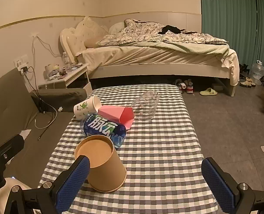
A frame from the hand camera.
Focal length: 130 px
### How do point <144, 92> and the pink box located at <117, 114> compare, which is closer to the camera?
The pink box located at <117, 114>

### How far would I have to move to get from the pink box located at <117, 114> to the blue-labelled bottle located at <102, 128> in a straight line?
Approximately 6.3 centimetres

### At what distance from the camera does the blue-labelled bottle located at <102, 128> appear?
Approximately 29.2 centimetres

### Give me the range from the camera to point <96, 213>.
Approximately 18.1 centimetres

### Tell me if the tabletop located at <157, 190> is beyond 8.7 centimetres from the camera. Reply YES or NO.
YES

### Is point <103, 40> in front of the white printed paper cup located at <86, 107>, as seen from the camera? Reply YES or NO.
NO

